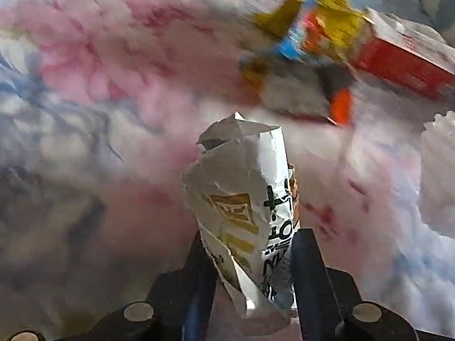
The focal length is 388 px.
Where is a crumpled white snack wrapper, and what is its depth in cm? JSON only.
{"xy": [246, 221], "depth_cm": 10.0}
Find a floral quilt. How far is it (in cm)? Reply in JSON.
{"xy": [6, 121], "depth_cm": 15.6}
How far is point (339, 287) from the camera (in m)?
0.087
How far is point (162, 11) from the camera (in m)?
0.247
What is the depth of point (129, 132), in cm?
17.7
